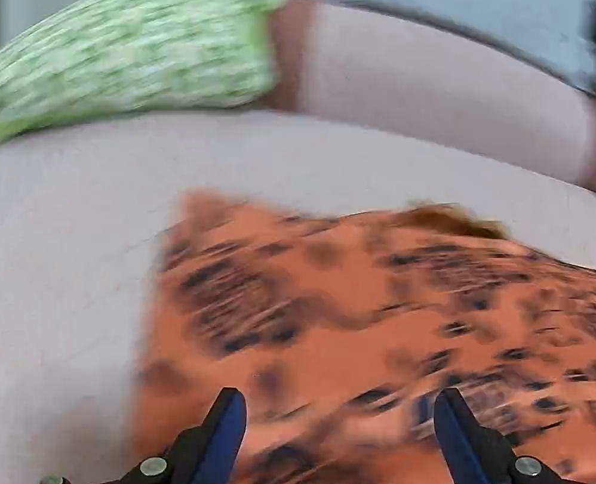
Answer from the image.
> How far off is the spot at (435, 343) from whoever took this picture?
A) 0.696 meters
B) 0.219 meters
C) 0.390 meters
B)
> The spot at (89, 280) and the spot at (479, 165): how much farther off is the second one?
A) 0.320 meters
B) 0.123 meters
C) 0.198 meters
A)
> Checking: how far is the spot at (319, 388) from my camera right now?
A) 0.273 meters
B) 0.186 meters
B)
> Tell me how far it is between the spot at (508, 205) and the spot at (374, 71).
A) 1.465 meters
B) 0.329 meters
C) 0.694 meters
B)
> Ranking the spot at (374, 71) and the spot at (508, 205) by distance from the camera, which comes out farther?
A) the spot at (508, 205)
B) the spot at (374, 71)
B)
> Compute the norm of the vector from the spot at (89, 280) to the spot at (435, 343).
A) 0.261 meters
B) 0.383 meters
A)
